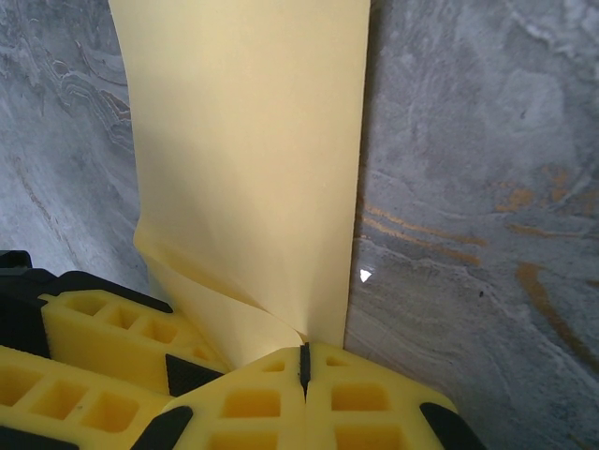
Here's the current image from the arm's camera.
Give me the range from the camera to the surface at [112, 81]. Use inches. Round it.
5
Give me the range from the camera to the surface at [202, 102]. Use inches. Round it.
4
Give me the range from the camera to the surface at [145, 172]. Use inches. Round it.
5
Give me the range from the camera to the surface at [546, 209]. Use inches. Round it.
2
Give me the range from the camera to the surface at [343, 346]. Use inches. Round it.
3
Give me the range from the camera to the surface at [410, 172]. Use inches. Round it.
3
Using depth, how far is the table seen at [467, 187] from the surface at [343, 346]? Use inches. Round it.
2
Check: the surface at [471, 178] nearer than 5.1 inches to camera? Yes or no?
yes
